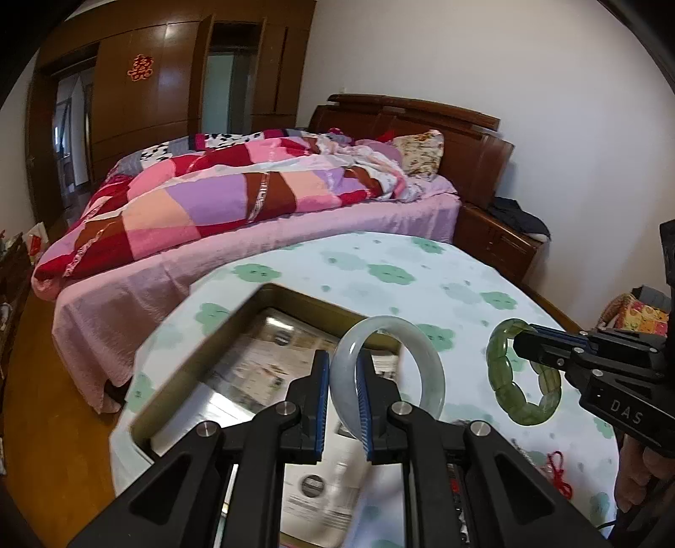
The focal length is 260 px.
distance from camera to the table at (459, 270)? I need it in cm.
40.5 centimeters, roughly.
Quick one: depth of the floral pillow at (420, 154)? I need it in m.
I'd say 1.402 meters.
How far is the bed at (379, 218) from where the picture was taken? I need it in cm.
That's 101.2 centimeters.
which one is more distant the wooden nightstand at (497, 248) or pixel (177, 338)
Looks like the wooden nightstand at (497, 248).
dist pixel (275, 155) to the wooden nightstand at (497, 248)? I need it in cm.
Roughly 124.0 centimeters in a straight line.
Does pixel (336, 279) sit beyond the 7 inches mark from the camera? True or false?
true
